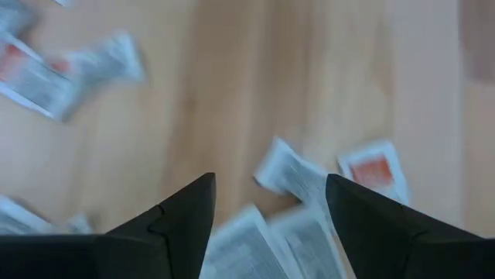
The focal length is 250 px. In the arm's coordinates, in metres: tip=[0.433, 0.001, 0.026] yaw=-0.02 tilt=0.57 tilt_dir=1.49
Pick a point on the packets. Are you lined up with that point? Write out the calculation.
Packets: at (294, 174)
Spot straight below the gripper: (264, 185)
Gap right in the image: about 0.017 m
Gap up in the image: about 0.006 m
Image right, in the arm's axes = (cos(yaw), sin(yaw)) = (cos(-0.02), sin(-0.02)) = (1.000, -0.020)
Image up, in the arm's axes = (-sin(yaw), cos(yaw)) = (0.020, 1.000)
Move = gap right * image right + gap up * image up = 0.017 * (1.000, -0.020) + 0.006 * (0.020, 1.000) = (0.017, 0.006) m
Goal = tip + move = (0.433, 0.001) + (0.017, 0.006) = (0.450, 0.007) m
Distance to move = sqrt(0.017^2 + 0.006^2) = 0.018 m
Lined up (within 0.02 m)? 0.018 < 0.02, so yes
